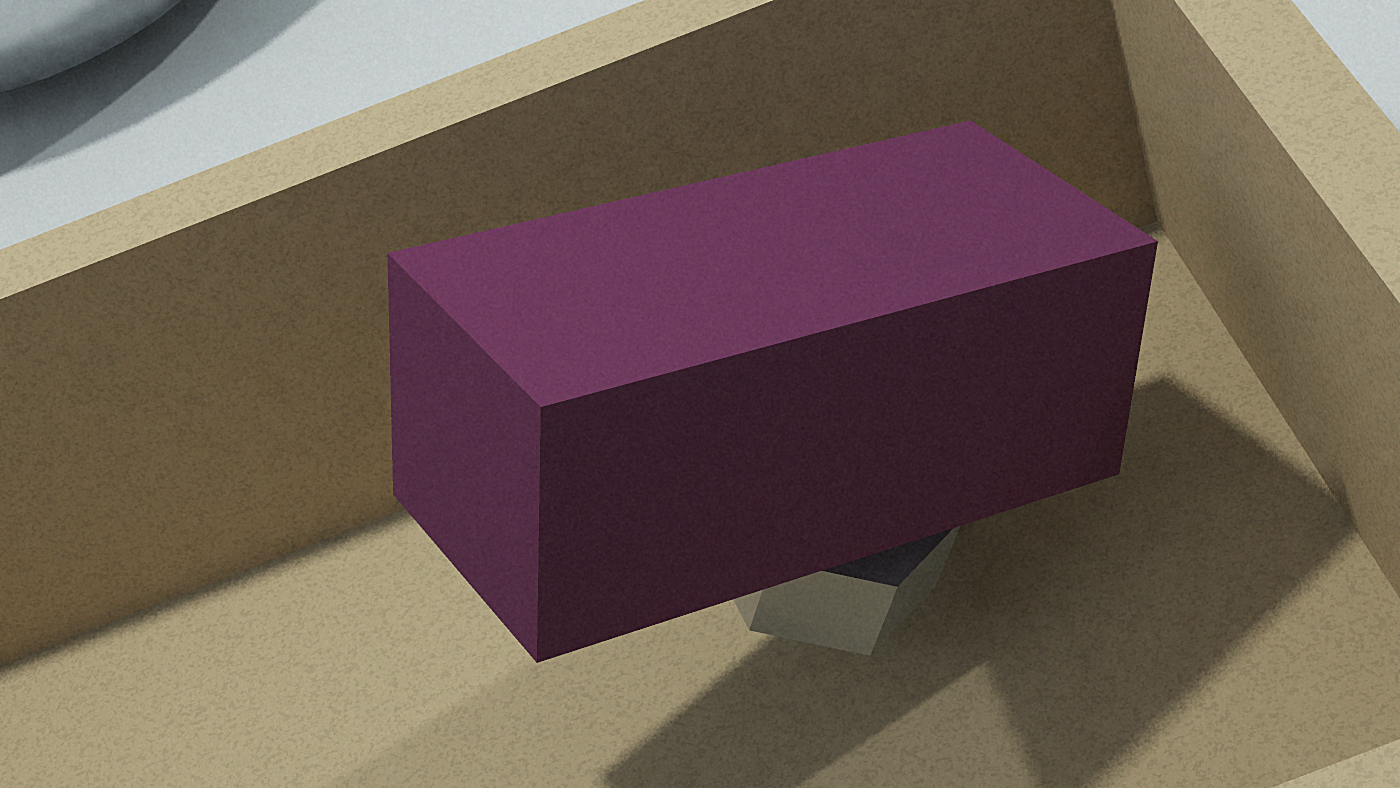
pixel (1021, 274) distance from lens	12.7 inches
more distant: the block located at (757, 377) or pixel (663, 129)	Pixel (663, 129)
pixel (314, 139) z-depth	15.2 inches
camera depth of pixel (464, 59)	21.0 inches
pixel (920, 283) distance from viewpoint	12.5 inches
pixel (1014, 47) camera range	15.5 inches
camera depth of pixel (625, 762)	14.6 inches
